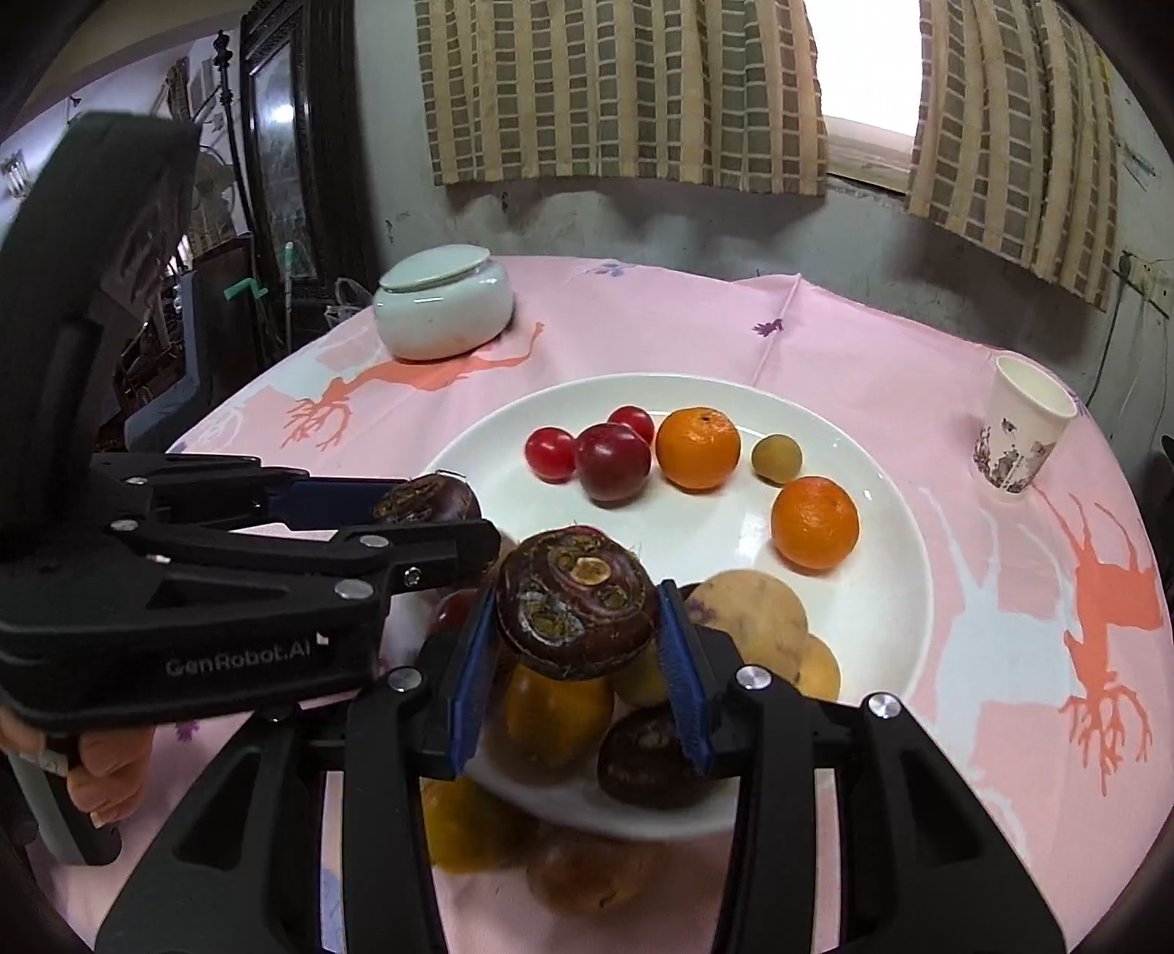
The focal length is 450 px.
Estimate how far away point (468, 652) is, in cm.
8.8
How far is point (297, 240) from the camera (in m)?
1.111
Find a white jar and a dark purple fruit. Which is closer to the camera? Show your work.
White jar: at (446, 299), depth ~ 35.6 cm
Dark purple fruit: at (577, 601), depth ~ 10.4 cm
Comparison: 10.4 < 35.6
Closer to the camera: dark purple fruit
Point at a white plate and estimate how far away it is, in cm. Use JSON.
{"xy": [870, 607], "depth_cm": 17.2}
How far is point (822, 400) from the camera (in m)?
0.295
